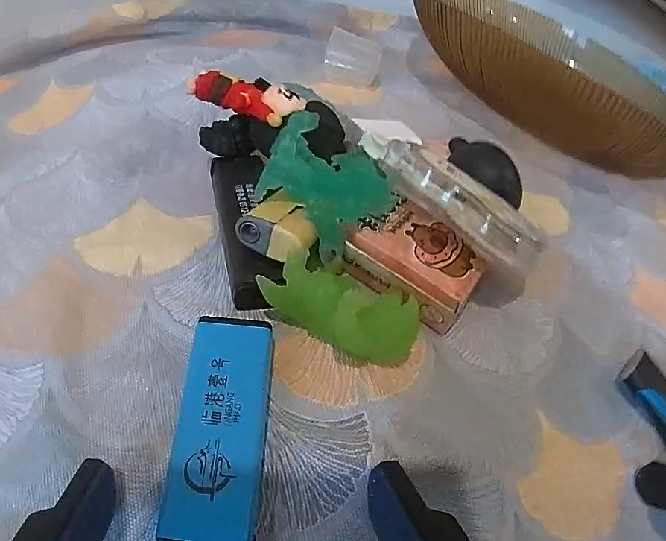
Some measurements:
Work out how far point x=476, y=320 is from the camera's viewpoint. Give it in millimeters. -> 170 mm or so.
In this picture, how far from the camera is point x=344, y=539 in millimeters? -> About 106 mm.
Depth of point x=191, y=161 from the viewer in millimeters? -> Depth: 211 mm.
